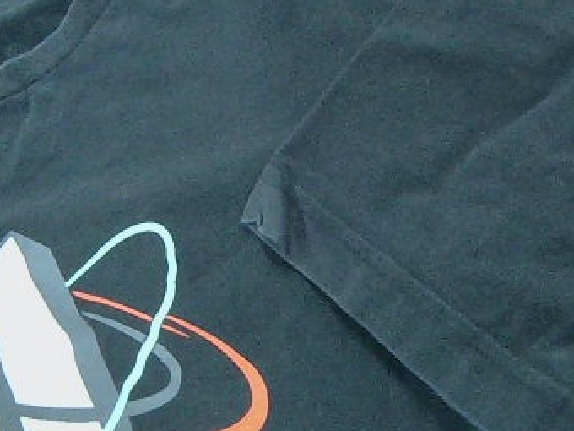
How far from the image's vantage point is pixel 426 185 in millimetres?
275

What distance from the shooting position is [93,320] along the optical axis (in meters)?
0.332

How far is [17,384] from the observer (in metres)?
0.342

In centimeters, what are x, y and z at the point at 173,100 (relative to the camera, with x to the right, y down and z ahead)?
(-4.9, -5.0, 34.1)

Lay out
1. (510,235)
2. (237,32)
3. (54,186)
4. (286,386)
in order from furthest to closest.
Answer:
(54,186) → (237,32) → (286,386) → (510,235)

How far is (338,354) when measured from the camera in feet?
0.921

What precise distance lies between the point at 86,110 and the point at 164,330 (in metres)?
0.111

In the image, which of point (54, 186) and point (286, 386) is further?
point (54, 186)

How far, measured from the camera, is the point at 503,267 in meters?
0.250

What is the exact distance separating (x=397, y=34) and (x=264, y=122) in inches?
2.53

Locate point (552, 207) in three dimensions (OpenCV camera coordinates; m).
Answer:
(0.086, -0.003, 0.249)

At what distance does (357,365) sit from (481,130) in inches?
3.70

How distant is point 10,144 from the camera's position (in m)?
0.375

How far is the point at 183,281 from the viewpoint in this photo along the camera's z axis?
12.49 inches

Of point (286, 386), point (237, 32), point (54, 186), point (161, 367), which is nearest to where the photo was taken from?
point (286, 386)

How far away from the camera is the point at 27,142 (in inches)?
14.62

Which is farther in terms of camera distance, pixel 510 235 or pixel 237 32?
pixel 237 32

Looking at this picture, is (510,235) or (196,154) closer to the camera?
(510,235)

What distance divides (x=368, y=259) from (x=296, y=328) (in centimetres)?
3.9

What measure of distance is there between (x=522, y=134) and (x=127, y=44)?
186 mm

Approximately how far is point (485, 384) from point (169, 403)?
5.05 inches

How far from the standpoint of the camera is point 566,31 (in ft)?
0.873

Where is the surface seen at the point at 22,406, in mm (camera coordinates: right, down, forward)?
(-111, 81, 337)
